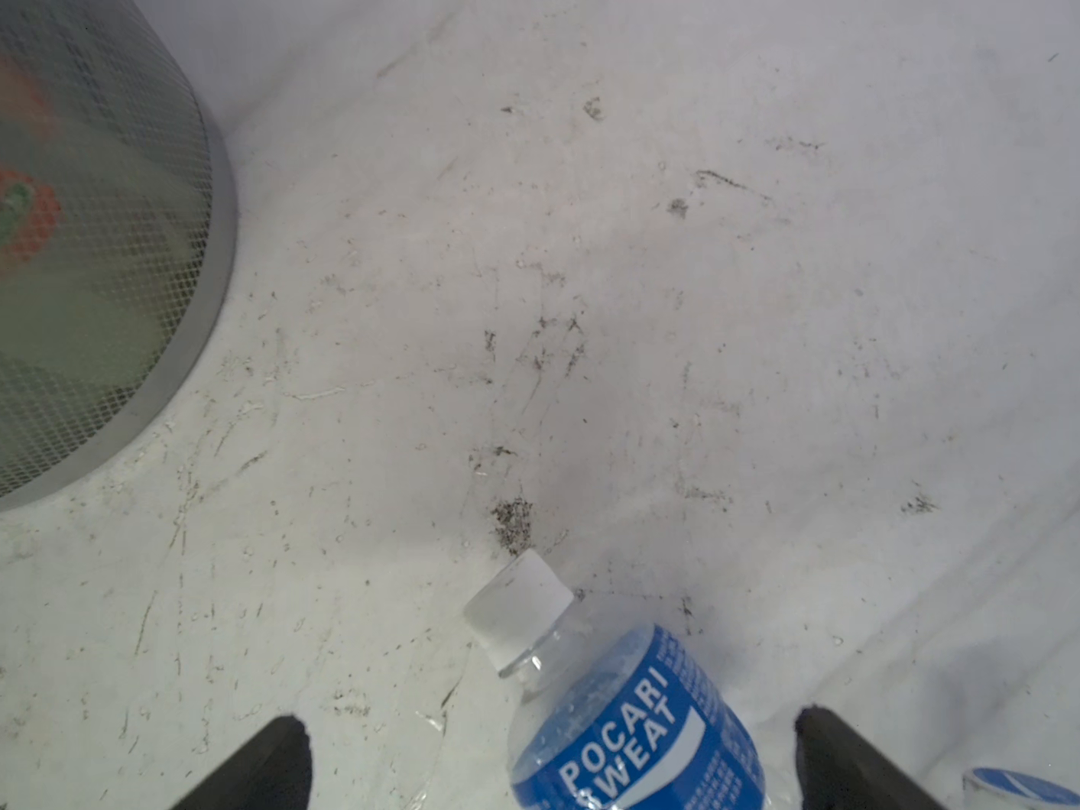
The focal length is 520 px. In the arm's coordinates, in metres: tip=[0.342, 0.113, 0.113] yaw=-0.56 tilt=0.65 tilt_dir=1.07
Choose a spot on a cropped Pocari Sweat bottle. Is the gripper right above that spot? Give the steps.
Cropped Pocari Sweat bottle: at (634, 762)
Going straight down, the gripper lands at: (554, 639)
Gap right in the picture ≈ 0.021 m
Gap up in the picture ≈ -0.017 m
Picture right, in the arm's axes = (cos(yaw), sin(yaw)) = (cos(-0.56), sin(-0.56)) = (0.847, -0.531)
Picture up, in the arm's axes = (-sin(yaw), cos(yaw)) = (0.531, 0.847)
Move = gap right × picture right + gap up × picture up = 0.021 × (0.847, -0.531) + (-0.017) × (0.531, 0.847) = (0.009, -0.026) m
Goal = tip + move = (0.342, 0.113) + (0.009, -0.026) = (0.351, 0.087) m
Distance to move = √(0.009² + (-0.026)²) = 0.028 m
Lined up (within 0.02 m)? 0.028 ≥ 0.02, so no
